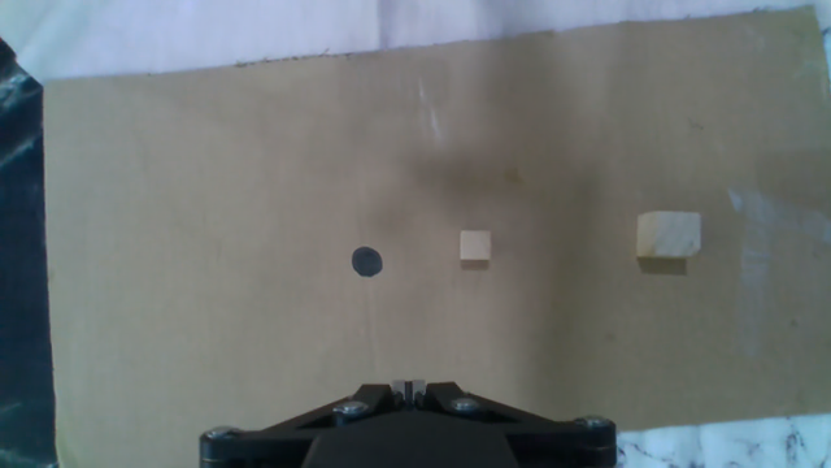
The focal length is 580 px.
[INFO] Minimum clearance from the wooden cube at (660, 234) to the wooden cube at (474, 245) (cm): 10.4 cm
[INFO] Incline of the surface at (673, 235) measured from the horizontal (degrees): 16 degrees
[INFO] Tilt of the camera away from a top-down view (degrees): 5 degrees
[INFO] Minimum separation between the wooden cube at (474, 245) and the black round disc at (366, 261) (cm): 5.6 cm
